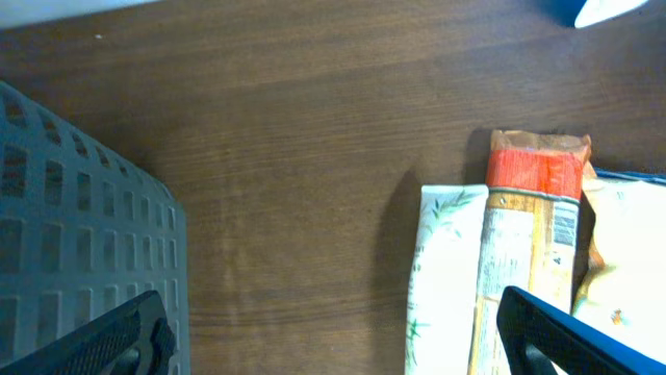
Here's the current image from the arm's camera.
Is the gripper going to be short of the tube even after moving 10 cm in the direction it points? True or false?
=> true
From fingertips to the grey perforated basket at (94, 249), what's the distance?
=> 19.2 cm
Which way is the tube from the fingertips, left or right, and how far?
=> right 9.8 cm
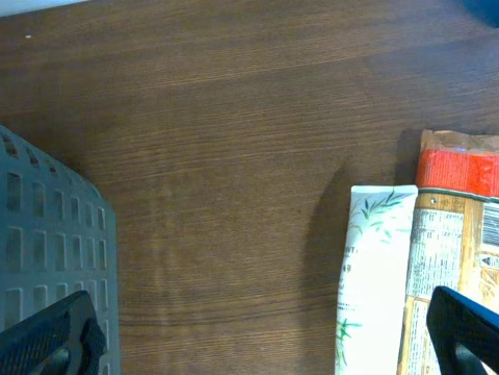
Is the gripper going to be short of the grey slotted basket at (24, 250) even after moving 4 cm in the direction it points? True or false?
=> true
From fingertips to the tube at (372, 280), what's the distance?
=> 22.7 cm
Which way is the grey slotted basket from the fingertips, left or right, and how far?
=> left 15.2 cm
